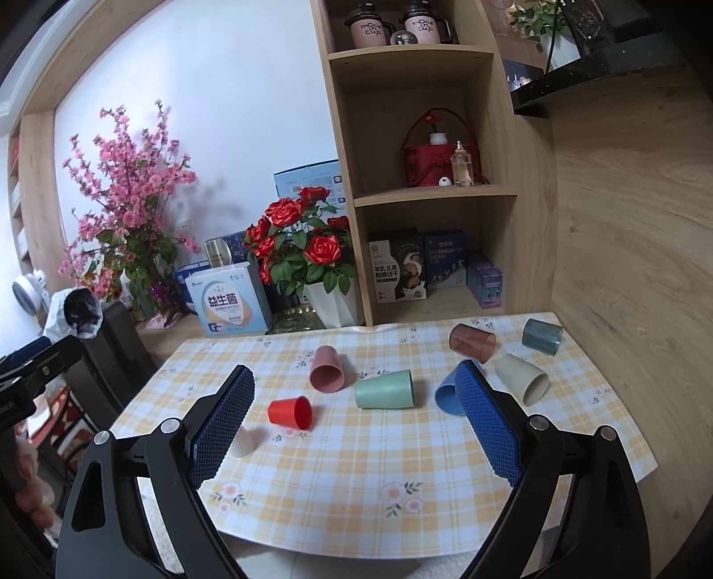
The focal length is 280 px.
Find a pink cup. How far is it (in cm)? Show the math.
Pixel: (325, 374)
Edges: (327, 345), (327, 393)
Size in pixels = 393 - 345 = 48 px
Real size ≈ 10.7 cm
Distance from the camera = focal length · real size / size in pixels = 280 · 10.7 / 48 = 62.4 cm
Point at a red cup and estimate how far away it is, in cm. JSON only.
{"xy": [293, 413], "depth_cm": 44.0}
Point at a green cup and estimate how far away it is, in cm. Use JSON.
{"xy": [390, 390], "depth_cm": 46.0}
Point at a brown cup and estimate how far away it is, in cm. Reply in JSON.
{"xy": [471, 342], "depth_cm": 54.8}
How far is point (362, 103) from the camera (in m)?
0.78
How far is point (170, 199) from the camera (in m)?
1.03
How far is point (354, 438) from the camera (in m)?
0.43
